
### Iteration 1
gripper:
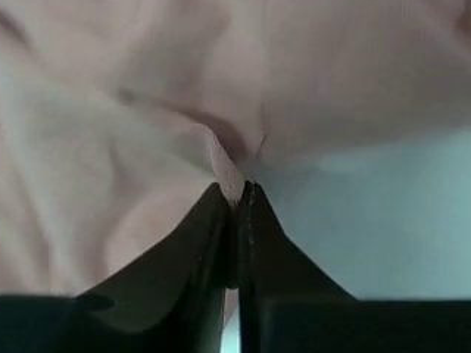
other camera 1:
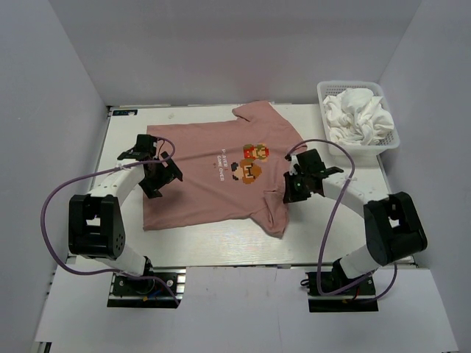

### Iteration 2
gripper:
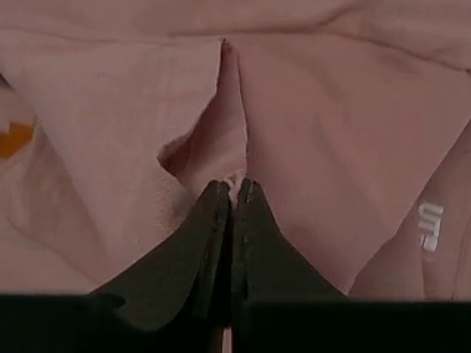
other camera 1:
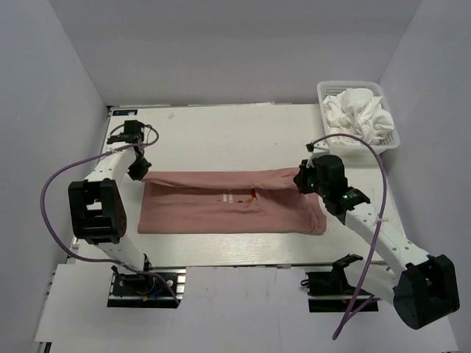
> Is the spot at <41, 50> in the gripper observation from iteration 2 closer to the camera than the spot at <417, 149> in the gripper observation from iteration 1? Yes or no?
No.
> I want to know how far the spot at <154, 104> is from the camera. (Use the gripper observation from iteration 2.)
0.241 m.
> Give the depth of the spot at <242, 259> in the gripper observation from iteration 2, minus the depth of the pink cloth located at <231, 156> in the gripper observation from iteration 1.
-0.069 m.
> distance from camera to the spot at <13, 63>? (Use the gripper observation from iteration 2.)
0.258 m.
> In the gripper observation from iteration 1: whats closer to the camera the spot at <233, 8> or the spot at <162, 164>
The spot at <233, 8>.
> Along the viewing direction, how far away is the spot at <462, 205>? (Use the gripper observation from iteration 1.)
0.156 m.
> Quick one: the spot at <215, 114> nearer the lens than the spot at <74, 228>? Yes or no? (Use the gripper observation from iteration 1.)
Yes.
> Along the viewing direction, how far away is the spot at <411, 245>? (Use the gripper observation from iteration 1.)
0.168 m.
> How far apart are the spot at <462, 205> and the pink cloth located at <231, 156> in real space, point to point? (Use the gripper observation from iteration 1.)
0.065 m.
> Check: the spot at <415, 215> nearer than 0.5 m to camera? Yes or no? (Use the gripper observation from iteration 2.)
Yes.
